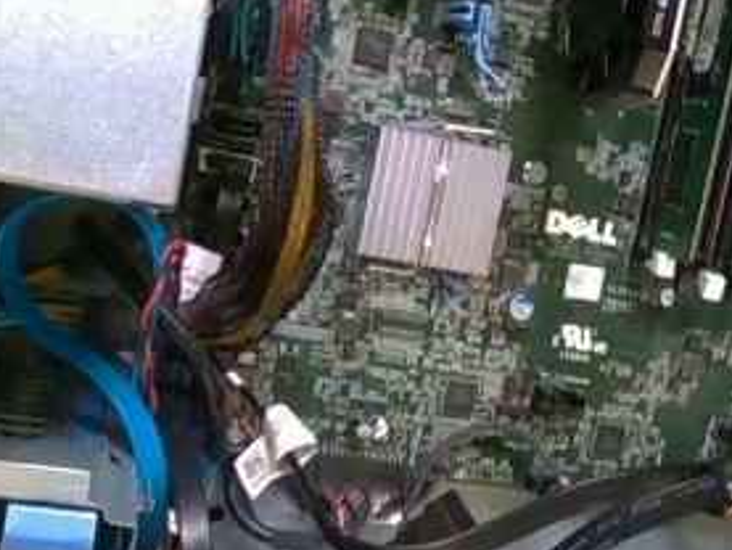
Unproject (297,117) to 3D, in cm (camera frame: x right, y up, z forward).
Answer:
(-1.6, 3.7, 24.7)

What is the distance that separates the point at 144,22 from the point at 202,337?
11.4cm

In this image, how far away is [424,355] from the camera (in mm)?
343

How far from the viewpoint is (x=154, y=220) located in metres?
0.23

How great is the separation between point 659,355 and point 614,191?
6.0 centimetres

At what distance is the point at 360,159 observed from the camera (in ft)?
1.08

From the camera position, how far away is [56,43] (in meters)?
0.17

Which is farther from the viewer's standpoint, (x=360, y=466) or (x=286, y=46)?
(x=360, y=466)

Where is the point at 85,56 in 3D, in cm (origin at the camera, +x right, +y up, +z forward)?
(-4.5, 3.5, 17.1)

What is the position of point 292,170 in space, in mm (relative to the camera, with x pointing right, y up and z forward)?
(-17, 24, 248)

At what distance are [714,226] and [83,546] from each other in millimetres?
246

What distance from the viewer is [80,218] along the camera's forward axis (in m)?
0.25

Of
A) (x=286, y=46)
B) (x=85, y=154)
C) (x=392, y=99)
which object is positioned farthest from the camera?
(x=392, y=99)

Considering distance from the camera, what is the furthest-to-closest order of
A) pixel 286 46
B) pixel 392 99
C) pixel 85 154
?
pixel 392 99
pixel 286 46
pixel 85 154

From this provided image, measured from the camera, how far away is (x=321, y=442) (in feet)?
1.11

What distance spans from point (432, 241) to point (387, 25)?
0.224 ft

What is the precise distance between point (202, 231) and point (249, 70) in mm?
49

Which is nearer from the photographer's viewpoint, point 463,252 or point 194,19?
point 194,19

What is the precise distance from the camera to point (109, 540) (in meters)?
0.20

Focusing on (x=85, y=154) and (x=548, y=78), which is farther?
(x=548, y=78)

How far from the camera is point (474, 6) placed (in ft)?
1.04

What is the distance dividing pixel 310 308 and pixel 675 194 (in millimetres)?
122

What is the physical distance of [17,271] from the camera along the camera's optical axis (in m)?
0.24
